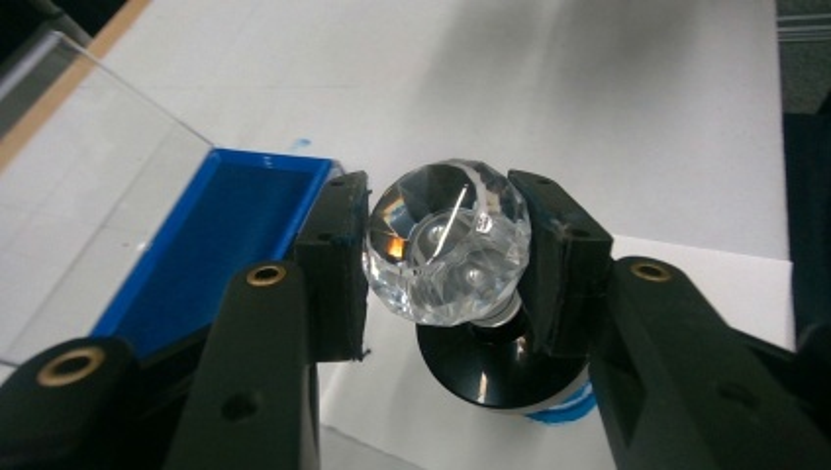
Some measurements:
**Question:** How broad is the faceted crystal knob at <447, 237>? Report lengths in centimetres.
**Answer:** 2.8 centimetres

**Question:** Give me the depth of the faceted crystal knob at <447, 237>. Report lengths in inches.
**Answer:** 2.7 inches

